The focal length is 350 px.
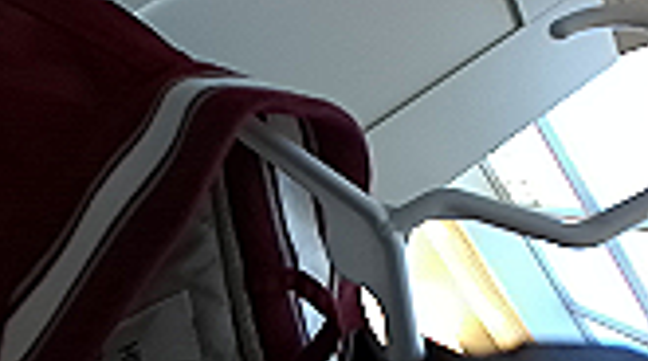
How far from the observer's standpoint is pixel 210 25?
284 millimetres

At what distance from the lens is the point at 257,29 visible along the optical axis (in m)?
0.295

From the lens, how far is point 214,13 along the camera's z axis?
284mm

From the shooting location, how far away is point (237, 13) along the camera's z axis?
0.944ft
